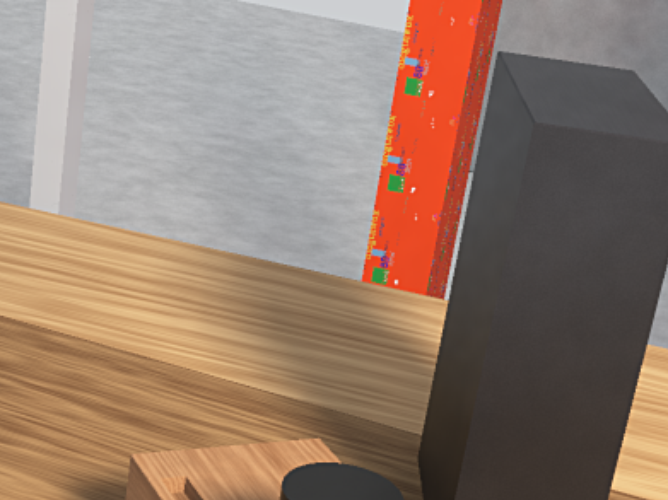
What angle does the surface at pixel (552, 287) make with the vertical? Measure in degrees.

0 deg

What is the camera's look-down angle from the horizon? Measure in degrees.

20 deg

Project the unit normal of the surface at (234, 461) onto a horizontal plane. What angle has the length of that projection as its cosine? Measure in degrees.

90 deg

